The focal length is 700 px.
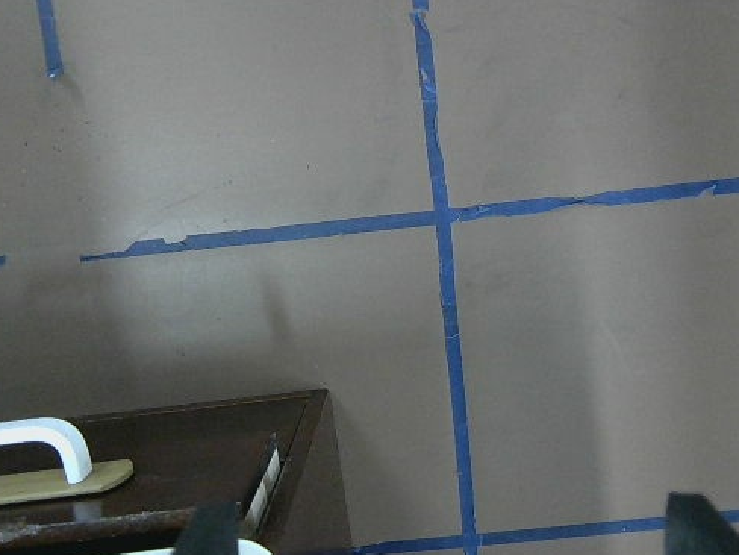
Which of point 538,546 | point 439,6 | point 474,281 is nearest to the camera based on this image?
point 439,6

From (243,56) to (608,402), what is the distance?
1.127 feet

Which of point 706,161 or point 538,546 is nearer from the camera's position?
point 706,161

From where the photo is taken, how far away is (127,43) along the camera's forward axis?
462 mm

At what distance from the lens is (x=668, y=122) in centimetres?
45.6

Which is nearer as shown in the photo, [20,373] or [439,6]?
[439,6]

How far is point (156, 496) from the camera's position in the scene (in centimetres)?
34.9

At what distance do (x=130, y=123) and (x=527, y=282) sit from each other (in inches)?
11.32

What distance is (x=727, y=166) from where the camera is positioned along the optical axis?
0.46 metres

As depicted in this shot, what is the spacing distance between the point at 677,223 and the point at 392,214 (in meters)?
0.19

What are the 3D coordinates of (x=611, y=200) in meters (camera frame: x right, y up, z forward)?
(0.162, 0.051, 0.467)

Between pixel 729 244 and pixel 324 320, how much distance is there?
281mm

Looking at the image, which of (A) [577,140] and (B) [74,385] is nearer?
(A) [577,140]

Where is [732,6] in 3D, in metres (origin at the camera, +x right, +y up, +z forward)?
(0.233, 0.174, 0.440)

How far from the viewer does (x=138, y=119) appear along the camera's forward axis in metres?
0.47

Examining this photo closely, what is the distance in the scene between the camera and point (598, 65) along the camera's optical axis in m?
0.45

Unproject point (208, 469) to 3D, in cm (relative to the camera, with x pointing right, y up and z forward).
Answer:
(-8.4, -10.0, 37.5)

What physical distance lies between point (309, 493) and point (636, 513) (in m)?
0.26

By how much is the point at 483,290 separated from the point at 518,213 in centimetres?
5.8

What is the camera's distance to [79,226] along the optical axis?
48.7cm

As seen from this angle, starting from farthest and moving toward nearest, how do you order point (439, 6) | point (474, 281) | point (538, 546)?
1. point (538, 546)
2. point (474, 281)
3. point (439, 6)

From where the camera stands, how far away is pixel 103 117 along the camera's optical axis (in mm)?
472

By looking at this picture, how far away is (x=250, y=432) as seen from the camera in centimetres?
42.8
